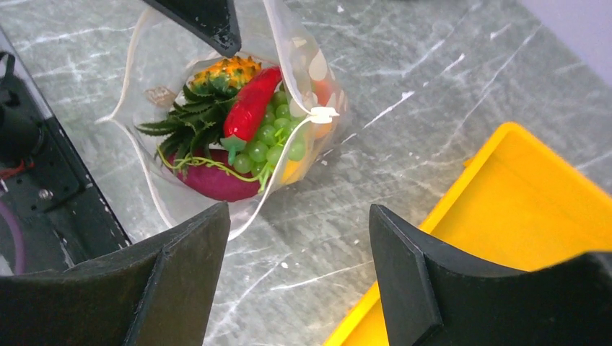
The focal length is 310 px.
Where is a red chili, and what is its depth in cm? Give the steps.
Location: (245, 117)
Edge pixels: (237, 95), (265, 108)
Size in pixels = √((265 - 237)² + (108 - 95)²) = 31 px
Real size ≈ 2.8 cm
Distance = focal length · real size / size in pixels = 310 · 2.8 / 31 = 28.0 cm
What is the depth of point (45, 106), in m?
0.42
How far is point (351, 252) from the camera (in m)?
0.39
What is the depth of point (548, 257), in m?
0.41
